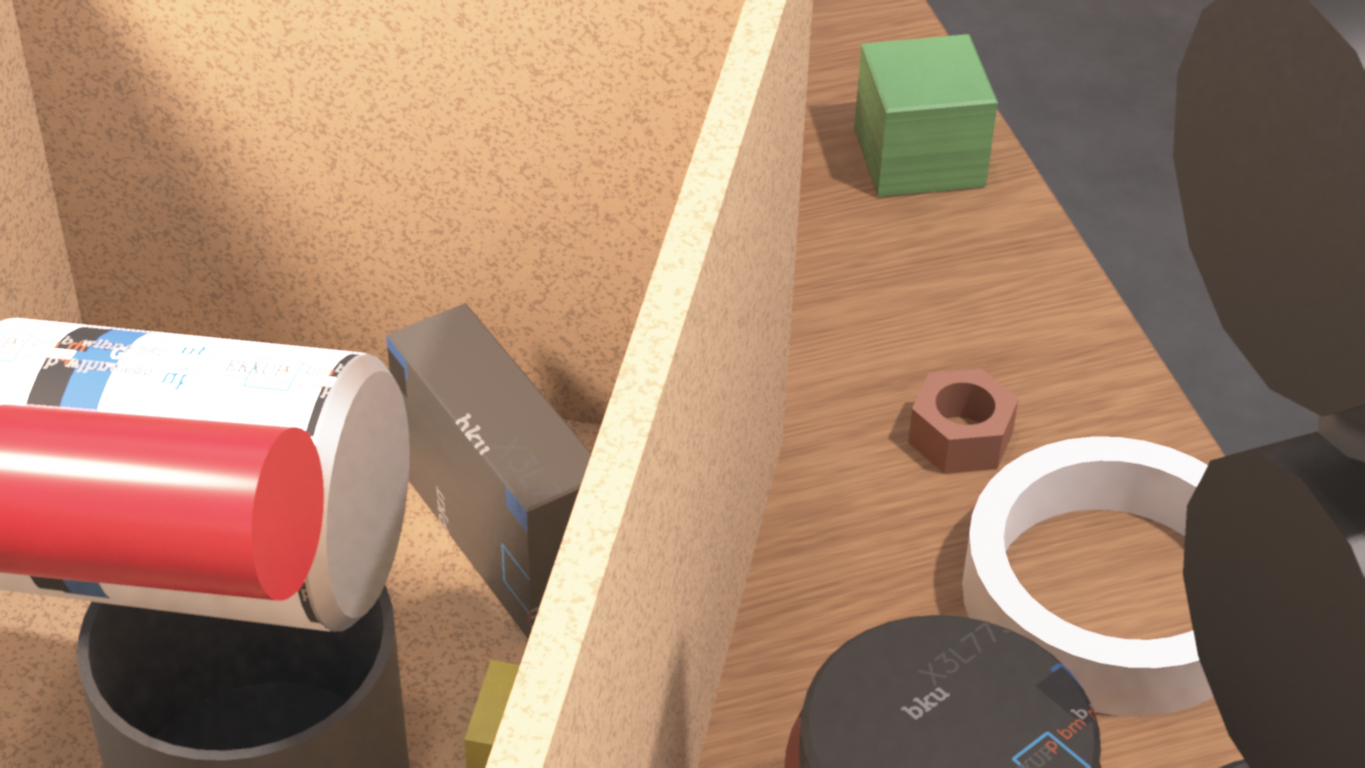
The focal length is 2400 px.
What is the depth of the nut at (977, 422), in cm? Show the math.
Real size ~ 3.4 cm
Endpoints: (912, 413), (1013, 428)
Size in pixels = sqrt((1013 - 912)**2 + (428 - 413)**2) = 102 px
Depth = focal length * real size / size in pixels = 2400 * 3.4 / 102 = 80.0 cm
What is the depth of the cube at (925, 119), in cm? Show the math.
Real size ~ 5.8 cm
Endpoints: (919, 39), (932, 191)
Size in pixels = sqrt((932 - 919)**2 + (191 - 39)**2) = 153 px
Depth = focal length * real size / size in pixels = 2400 * 5.8 / 153 = 91.0 cm
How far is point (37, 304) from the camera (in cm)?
80.5
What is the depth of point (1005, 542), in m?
0.79
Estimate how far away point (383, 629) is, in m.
0.66
